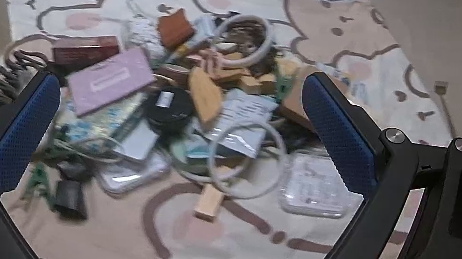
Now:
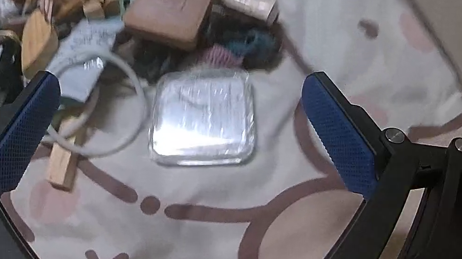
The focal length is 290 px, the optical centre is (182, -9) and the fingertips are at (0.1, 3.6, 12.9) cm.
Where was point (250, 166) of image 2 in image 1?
[343, 220]
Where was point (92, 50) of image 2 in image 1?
[257, 120]
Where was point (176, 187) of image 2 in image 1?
[297, 227]
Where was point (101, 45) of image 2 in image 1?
[262, 117]
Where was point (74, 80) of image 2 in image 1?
[242, 140]
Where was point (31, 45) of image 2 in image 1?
[206, 103]
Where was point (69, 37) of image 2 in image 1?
[230, 102]
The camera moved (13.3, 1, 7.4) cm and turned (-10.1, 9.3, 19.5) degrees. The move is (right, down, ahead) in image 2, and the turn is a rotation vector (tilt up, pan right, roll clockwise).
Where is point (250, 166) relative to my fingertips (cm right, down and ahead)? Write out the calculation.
Match in image 1: (343, 220)
Lens distortion: too large to triangulate
Depth ≈ 16.0 cm
Right of the camera ≈ 4.4 cm
Down from the camera ≈ 11.4 cm
Offset = (right, down, depth) - fingertips = (4.4, 11.4, 16.0) - (0.1, 3.6, 12.9) = (4.3, 7.8, 3.1) cm
Between the fingers? no
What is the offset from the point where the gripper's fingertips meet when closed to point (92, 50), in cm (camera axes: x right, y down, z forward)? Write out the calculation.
Match in image 1: (257, 120)
Lens distortion: too large to triangulate
Depth ≈ 21.8 cm
Right of the camera ≈ -7.1 cm
Down from the camera ≈ 4.6 cm
Offset = (right, down, depth) - fingertips = (-7.1, 4.6, 21.8) - (0.1, 3.6, 12.9) = (-7.2, 1.0, 8.9) cm
Between the fingers? no
